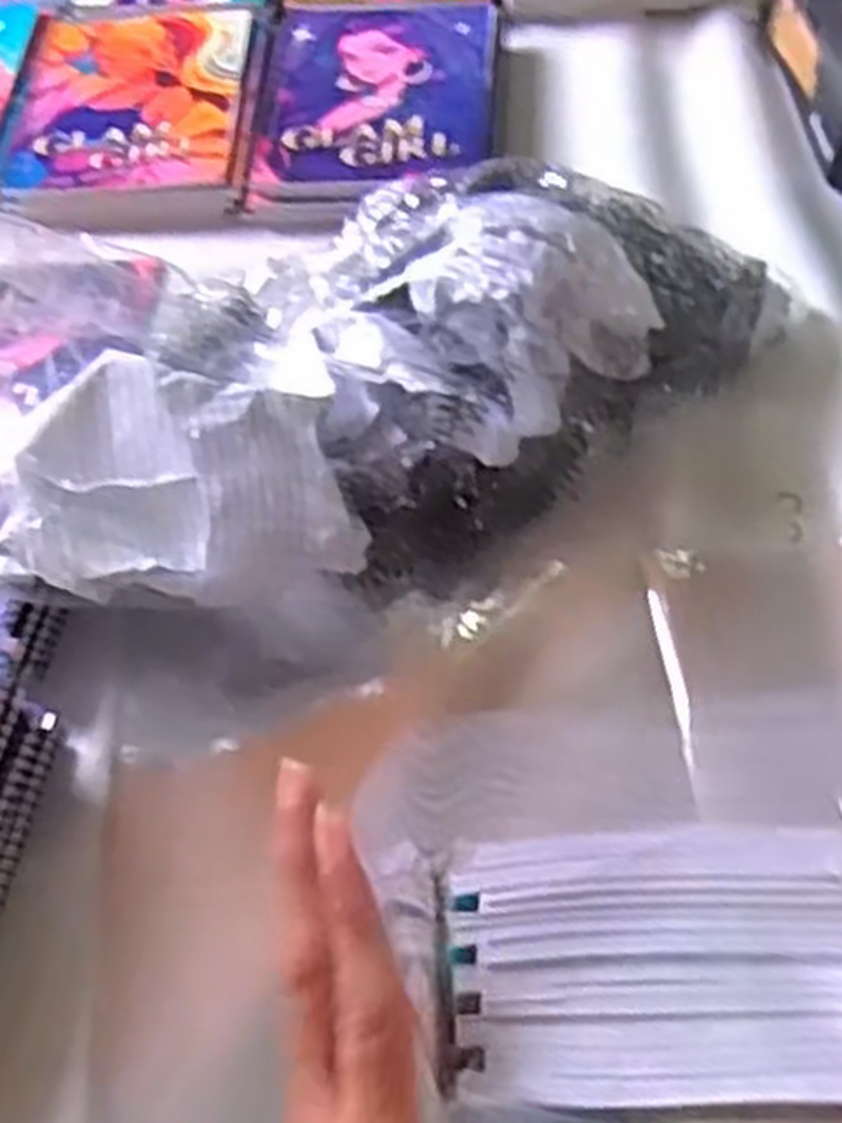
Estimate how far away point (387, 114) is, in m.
0.822
